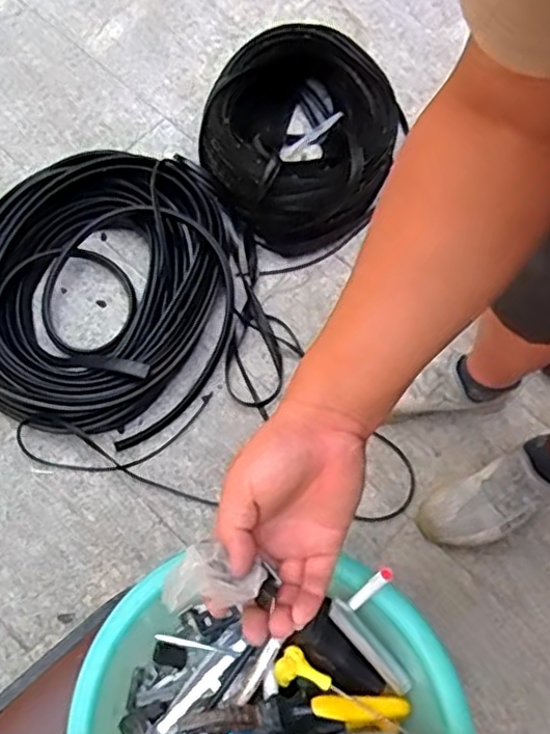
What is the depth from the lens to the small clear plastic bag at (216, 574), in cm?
48.5
